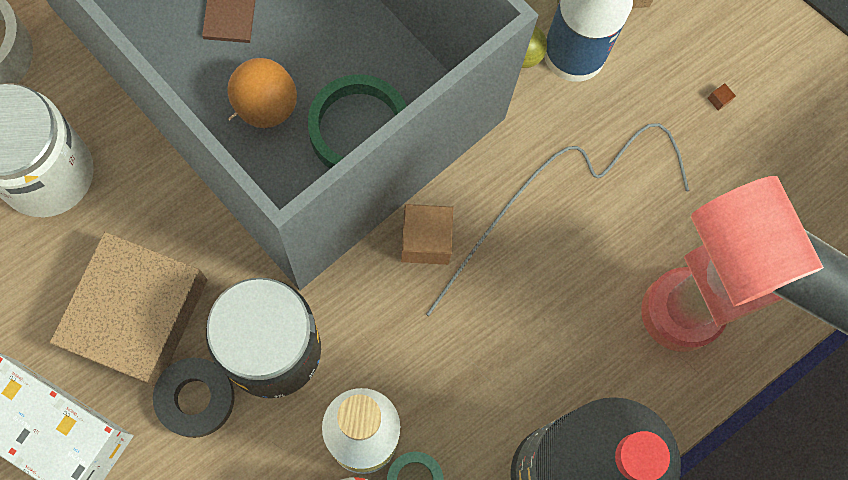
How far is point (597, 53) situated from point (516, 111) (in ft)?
0.325

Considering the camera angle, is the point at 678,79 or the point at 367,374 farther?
the point at 678,79

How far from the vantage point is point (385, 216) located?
979 millimetres

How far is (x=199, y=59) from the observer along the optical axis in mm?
1018

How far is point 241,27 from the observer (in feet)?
3.348

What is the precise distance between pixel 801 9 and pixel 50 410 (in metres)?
0.812

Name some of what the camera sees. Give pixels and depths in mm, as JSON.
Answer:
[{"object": "box", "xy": [130, 309], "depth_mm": 910}, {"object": "bottle", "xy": [361, 430], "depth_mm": 710}]

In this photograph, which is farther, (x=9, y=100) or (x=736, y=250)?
(x=9, y=100)

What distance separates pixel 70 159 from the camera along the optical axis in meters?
0.913

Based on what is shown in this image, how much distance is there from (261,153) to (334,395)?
24.1 cm

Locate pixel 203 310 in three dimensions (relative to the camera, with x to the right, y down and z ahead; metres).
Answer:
(-0.202, 0.065, 0.959)

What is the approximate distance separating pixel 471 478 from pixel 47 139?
46.6 cm

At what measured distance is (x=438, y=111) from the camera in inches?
32.23

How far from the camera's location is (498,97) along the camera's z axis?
928 mm

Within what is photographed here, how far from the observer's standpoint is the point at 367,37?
1.031 m

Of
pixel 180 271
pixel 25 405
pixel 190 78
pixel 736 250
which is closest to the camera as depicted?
pixel 736 250

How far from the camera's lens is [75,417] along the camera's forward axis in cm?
85.9

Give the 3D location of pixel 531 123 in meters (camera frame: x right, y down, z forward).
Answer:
(0.105, -0.114, 1.019)
